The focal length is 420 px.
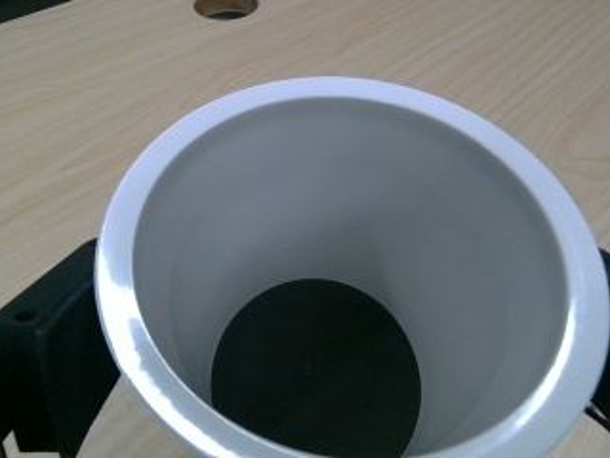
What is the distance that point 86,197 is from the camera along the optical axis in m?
0.199

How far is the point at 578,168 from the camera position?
0.731ft

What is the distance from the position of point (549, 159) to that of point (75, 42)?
310mm

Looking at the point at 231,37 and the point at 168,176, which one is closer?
the point at 168,176

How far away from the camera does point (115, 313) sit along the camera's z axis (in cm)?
6.1

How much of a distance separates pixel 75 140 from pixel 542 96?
10.95 inches

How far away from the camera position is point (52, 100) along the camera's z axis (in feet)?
0.794

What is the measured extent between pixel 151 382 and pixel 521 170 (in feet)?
0.240

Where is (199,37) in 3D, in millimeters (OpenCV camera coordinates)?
(-75, -135, 288)

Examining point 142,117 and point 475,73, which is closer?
point 142,117

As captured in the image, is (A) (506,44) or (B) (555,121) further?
(A) (506,44)

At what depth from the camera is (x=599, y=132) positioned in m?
0.241

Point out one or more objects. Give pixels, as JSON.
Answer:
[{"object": "white cup", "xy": [349, 268]}]

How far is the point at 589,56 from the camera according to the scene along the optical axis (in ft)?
0.952

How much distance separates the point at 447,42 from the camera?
11.60 inches

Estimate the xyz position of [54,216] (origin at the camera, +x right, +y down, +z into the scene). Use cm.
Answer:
(-11.8, -0.6, 19.1)

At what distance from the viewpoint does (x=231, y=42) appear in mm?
285

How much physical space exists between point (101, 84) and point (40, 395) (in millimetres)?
240
